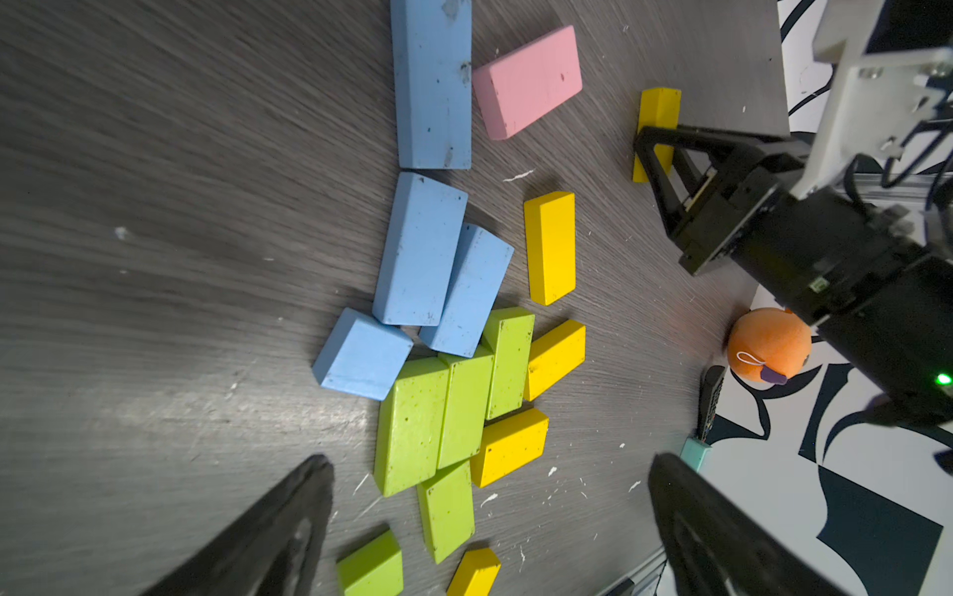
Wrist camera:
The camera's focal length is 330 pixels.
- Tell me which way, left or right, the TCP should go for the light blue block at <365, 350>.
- left
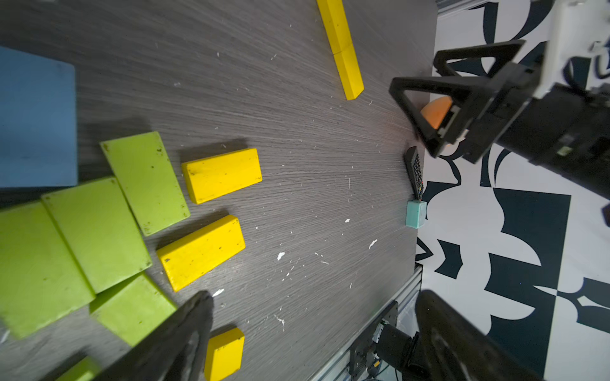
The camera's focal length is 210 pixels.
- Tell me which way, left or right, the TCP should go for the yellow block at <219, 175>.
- left
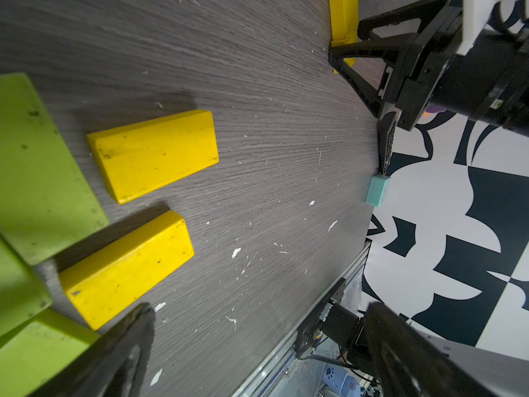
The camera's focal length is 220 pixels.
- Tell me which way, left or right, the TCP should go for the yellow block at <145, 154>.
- left
